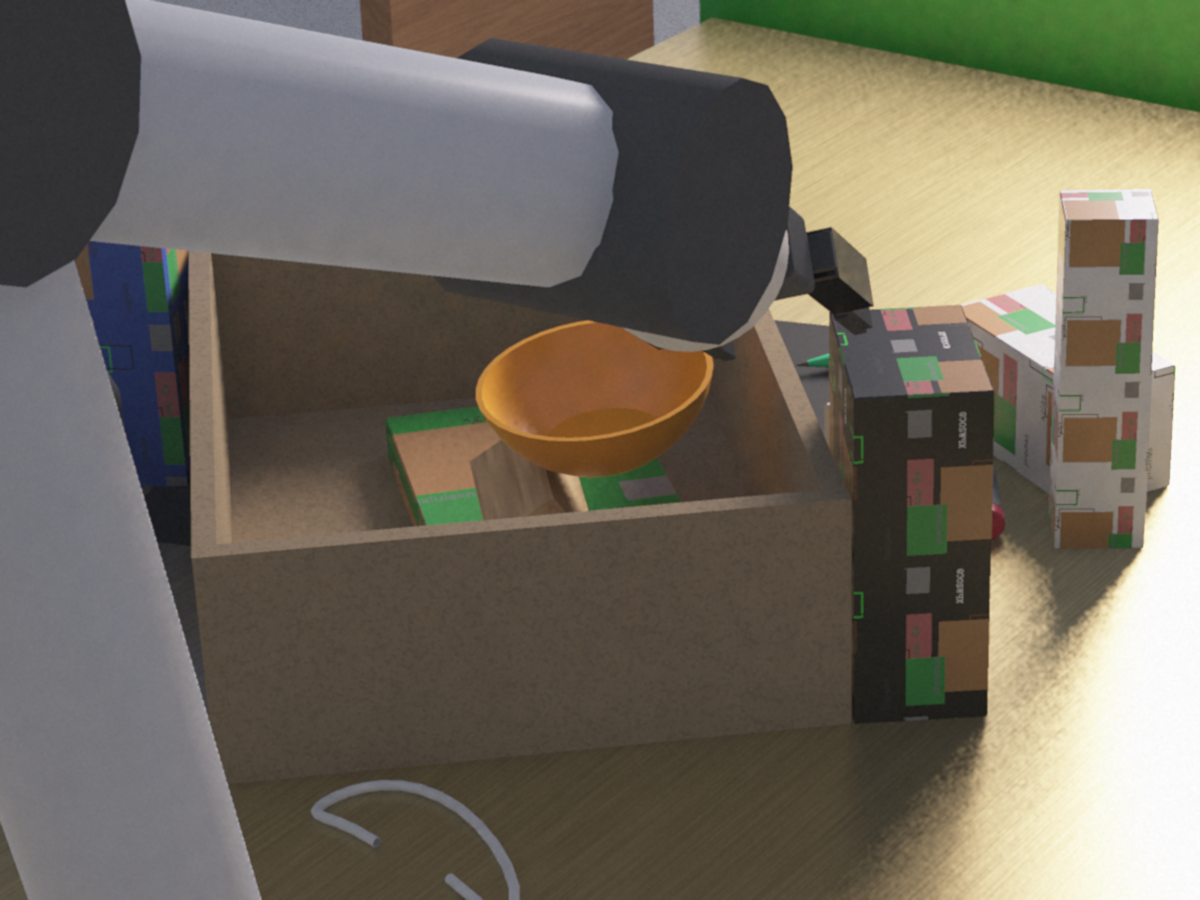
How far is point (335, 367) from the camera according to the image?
1773mm

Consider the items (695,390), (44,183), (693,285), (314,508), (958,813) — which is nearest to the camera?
(44,183)

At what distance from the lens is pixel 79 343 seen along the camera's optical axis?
2.746 ft

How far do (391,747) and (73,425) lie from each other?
2.015 feet

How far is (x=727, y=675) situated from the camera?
1440mm

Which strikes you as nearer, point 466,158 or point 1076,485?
point 466,158

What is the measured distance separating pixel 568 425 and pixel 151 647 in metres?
0.691

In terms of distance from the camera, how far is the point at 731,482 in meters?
1.683

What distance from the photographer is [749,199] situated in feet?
3.391

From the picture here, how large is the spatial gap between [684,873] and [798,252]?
0.328 meters

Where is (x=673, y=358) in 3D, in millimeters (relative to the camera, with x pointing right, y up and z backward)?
(37, 47, -1566)

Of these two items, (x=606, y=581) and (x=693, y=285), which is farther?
(x=606, y=581)

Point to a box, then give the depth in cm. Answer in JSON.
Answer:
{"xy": [1102, 367], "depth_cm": 156.0}

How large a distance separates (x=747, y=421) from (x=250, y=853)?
0.400 m

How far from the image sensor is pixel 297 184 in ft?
2.888

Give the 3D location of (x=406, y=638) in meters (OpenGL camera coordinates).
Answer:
(-0.089, -0.086, -1.410)

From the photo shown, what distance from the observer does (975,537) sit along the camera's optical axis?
141.8 centimetres

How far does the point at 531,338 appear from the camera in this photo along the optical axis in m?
1.576
